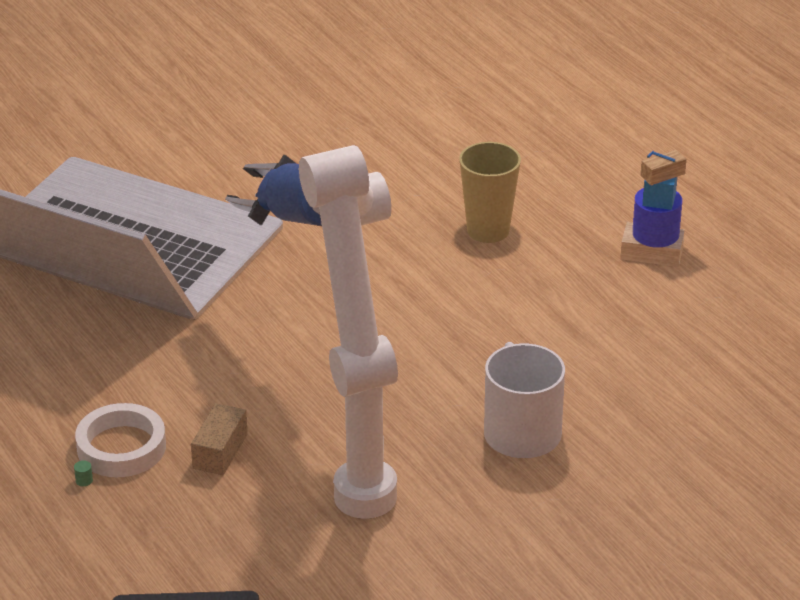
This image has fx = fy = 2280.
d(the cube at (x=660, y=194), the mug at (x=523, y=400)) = 0.42 meters.
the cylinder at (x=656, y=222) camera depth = 2.86 meters.
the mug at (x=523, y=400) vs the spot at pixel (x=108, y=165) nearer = The mug at (x=523, y=400).
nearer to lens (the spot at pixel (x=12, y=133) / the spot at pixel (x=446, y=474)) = The spot at pixel (x=446, y=474).
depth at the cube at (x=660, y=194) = 2.84 meters.
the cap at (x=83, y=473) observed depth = 2.56 meters.
